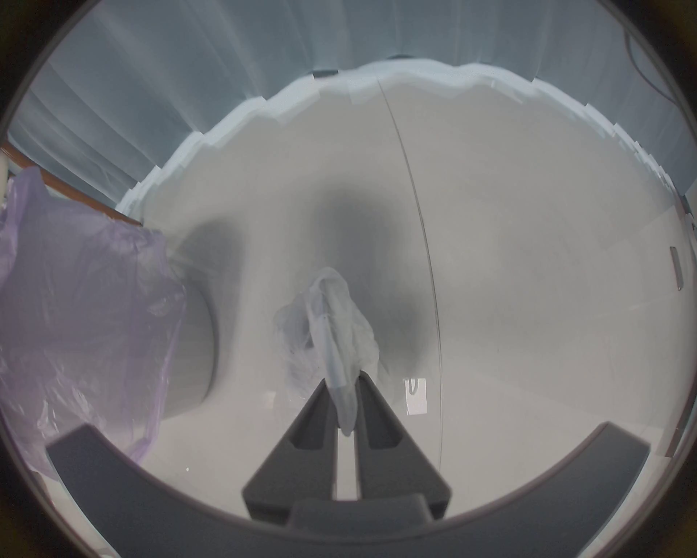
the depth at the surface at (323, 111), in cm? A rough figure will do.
26 cm
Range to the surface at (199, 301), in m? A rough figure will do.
0.20 m
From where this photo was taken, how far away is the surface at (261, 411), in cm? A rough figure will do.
16 cm
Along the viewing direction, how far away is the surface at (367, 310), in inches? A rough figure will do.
7 in
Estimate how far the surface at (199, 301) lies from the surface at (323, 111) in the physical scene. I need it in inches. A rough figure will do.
14 in
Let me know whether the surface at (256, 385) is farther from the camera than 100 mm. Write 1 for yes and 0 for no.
1
